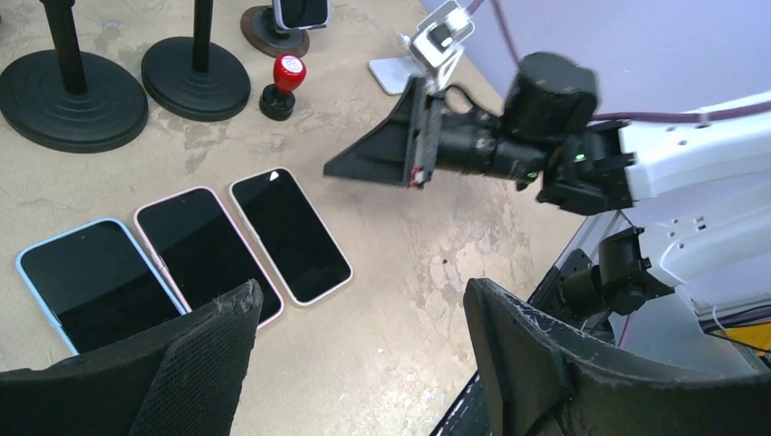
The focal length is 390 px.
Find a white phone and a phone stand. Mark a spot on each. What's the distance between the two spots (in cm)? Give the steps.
White phone: at (290, 232), depth ≈ 41.0 cm
Phone stand: at (196, 82), depth ≈ 42.3 cm
Gap across the image ≈ 19.5 cm
Depth gap = 42.3 - 41.0 = 1.3 cm
Straight-line distance = sqrt(gap across the image^2 + depth gap^2) = sqrt(19.5^2 + 1.3^2) = 19.5 cm
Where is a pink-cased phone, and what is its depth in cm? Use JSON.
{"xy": [140, 231], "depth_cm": 33.9}
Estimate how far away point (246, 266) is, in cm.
37.2
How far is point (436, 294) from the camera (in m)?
0.48
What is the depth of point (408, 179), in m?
0.36
